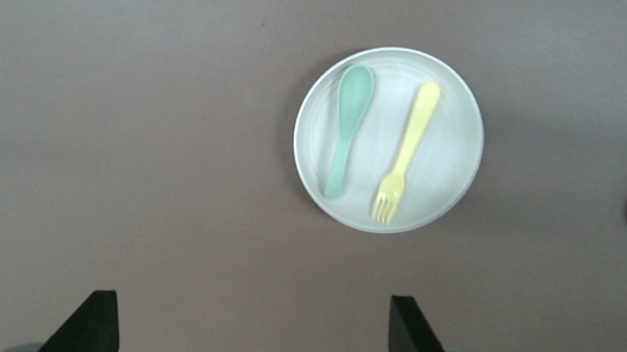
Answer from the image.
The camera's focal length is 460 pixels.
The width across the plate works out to 207 mm.
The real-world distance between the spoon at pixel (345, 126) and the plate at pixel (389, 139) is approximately 53 mm.
